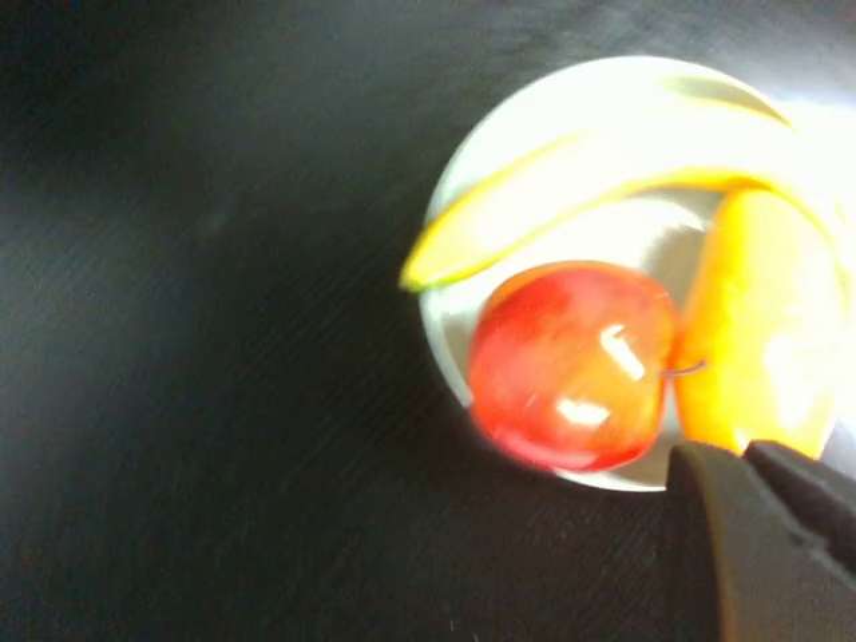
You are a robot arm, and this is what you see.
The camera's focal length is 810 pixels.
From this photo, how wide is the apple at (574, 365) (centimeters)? I'd say 7.0 centimeters.
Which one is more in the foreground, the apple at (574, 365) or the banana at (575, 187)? the apple
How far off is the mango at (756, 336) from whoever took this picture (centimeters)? That's 29.9 centimeters.
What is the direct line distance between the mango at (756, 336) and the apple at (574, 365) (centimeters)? It's about 7.5 centimeters.
